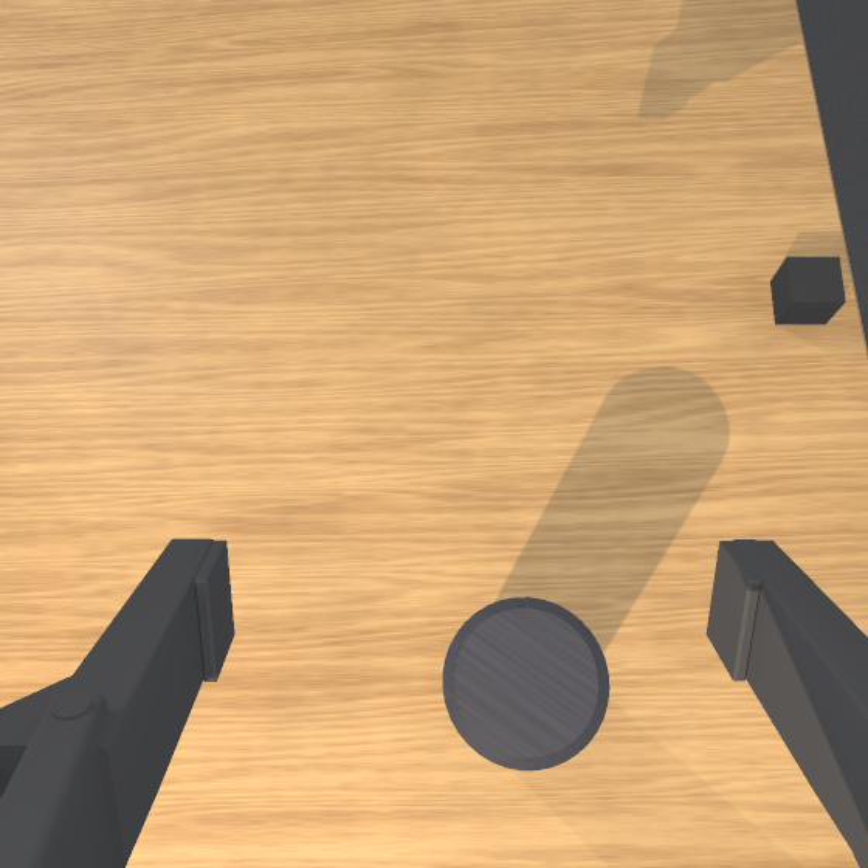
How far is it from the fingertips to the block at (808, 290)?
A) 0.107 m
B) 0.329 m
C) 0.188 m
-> B
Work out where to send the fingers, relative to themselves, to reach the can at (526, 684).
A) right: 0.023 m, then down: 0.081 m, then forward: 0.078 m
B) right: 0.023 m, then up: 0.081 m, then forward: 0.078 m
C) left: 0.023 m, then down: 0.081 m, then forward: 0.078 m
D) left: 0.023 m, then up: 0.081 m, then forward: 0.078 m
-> A
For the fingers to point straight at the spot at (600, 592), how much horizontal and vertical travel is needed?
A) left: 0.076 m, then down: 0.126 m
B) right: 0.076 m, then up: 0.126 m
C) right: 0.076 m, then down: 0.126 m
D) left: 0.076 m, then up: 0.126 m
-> C
